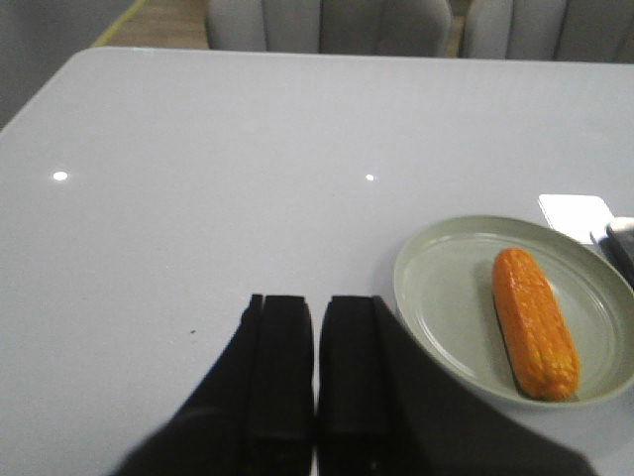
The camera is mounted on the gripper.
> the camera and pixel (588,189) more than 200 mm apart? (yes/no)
Yes
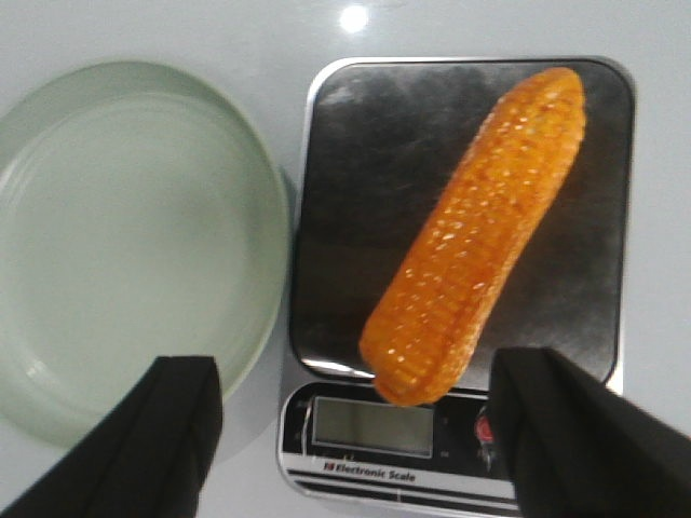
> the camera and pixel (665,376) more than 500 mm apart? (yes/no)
No
